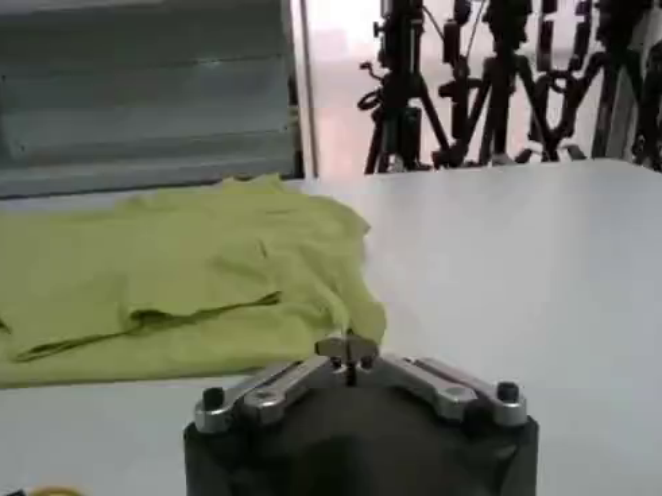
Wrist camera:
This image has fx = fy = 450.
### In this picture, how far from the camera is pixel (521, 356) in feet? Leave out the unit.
1.0

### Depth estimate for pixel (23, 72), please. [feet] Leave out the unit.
4.2

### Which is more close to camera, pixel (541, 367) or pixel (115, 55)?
pixel (541, 367)

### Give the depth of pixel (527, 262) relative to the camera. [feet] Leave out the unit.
1.3

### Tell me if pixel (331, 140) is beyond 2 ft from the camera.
Yes

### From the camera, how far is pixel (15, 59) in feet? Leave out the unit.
4.2

